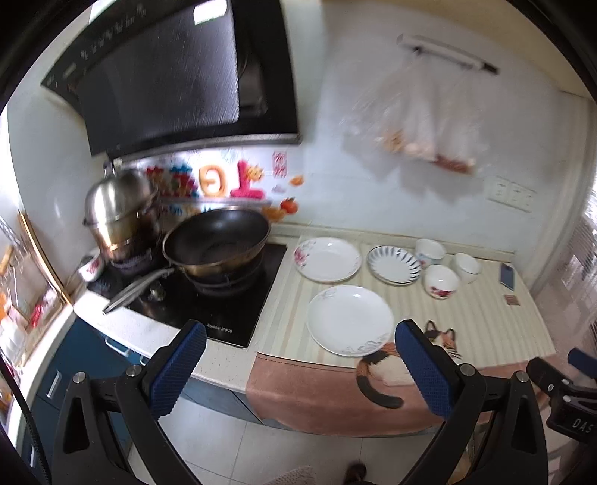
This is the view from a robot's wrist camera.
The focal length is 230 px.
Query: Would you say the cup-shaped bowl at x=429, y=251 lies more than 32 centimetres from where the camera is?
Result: Yes
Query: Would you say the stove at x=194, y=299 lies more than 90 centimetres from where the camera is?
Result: No
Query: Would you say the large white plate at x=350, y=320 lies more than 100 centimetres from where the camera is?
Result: No
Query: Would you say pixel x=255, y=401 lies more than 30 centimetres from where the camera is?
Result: Yes
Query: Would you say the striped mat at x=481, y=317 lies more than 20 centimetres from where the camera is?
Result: Yes
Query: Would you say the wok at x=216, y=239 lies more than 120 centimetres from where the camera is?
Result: No
